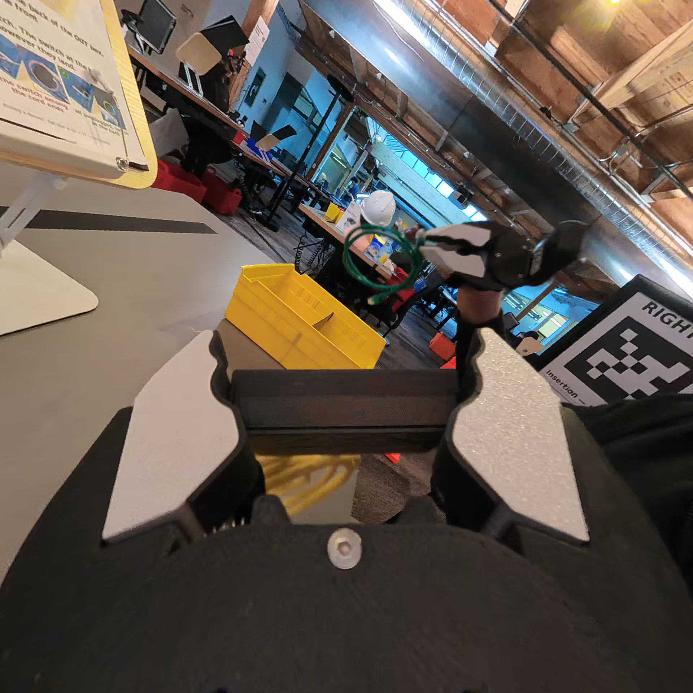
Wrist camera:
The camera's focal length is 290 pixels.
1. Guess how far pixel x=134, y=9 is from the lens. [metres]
Approximately 4.970 metres.
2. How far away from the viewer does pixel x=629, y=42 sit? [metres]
I'd say 2.592 metres.
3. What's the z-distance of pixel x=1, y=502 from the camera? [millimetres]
Depth: 198 millimetres.
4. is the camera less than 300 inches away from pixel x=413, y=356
Yes.
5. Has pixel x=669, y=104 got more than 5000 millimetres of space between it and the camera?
No.
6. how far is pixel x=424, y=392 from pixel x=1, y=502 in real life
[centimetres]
About 29.3 centimetres apart.
